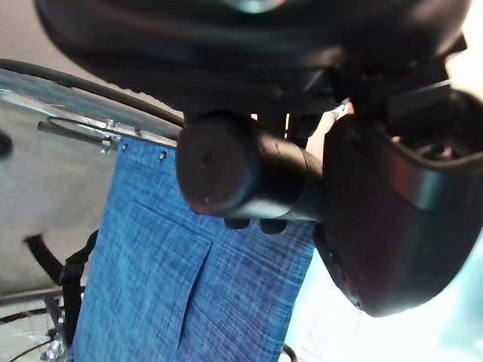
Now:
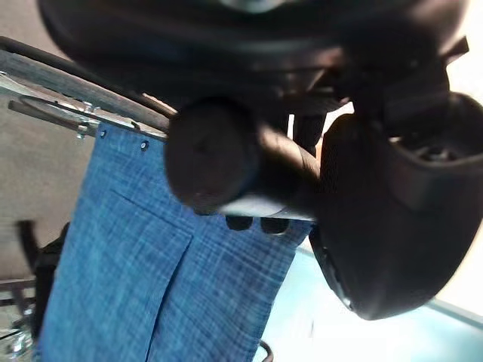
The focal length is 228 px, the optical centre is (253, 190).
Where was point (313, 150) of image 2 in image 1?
hidden
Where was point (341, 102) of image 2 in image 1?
on the gripper
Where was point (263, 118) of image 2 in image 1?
on the gripper
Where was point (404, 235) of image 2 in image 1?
on the gripper
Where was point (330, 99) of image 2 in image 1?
on the gripper
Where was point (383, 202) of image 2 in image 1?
on the gripper
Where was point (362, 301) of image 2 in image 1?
on the gripper
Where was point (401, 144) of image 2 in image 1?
on the gripper
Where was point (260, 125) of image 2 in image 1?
on the gripper
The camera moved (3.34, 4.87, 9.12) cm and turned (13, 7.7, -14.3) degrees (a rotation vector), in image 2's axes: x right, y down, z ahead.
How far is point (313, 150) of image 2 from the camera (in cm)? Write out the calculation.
Match in image 1: hidden, so can't triangulate
Depth by eye ~ 12.8 cm
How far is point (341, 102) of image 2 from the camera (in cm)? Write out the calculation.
Match in image 1: it moves with the camera, so can't triangulate
Depth by eye ~ 7.2 cm
